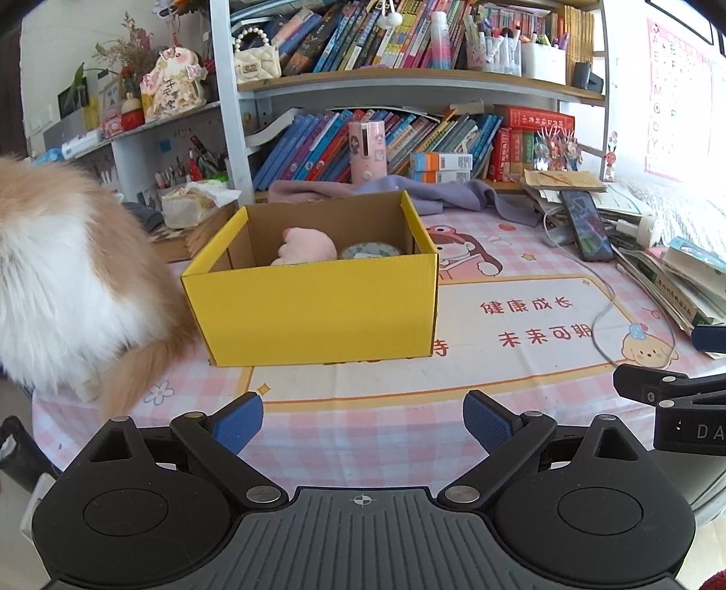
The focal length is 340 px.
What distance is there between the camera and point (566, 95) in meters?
0.657

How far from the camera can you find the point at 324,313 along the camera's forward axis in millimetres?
309

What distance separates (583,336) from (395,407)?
0.251 m

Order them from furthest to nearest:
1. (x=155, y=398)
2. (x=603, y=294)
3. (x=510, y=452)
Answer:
(x=603, y=294) → (x=155, y=398) → (x=510, y=452)

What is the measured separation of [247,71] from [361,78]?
0.257m

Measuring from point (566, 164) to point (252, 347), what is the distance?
0.859 meters

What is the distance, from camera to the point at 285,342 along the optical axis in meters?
0.329

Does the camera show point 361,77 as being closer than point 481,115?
Yes

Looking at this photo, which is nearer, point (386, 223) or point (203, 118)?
point (386, 223)

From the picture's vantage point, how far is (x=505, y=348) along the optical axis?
348mm

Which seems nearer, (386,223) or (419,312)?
(419,312)

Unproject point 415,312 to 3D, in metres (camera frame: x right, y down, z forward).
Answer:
(0.047, -0.001, 0.313)

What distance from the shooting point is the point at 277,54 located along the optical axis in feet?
1.938

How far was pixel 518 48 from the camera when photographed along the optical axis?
527 mm

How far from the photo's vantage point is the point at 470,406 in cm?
13.1

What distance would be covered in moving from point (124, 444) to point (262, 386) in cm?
25.6

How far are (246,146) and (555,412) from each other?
31.41 inches

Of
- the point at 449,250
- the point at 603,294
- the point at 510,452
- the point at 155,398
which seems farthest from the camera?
the point at 449,250

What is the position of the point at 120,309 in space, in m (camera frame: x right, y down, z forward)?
(-0.269, -0.004, 0.303)

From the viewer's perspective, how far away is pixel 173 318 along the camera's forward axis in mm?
379

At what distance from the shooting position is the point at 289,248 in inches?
17.21

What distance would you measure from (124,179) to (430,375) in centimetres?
99.4

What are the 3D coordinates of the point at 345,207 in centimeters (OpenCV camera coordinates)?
(-2.7, -14.8, 46.0)
